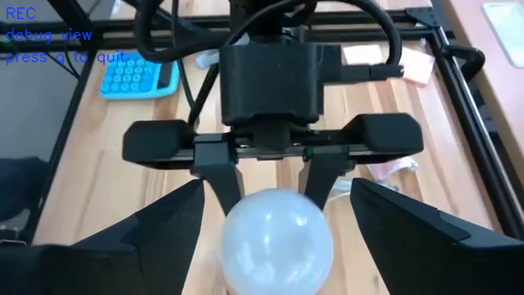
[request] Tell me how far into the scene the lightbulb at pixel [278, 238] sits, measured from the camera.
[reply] 13 cm
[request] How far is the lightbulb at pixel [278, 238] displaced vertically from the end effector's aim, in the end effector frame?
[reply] 3 cm down
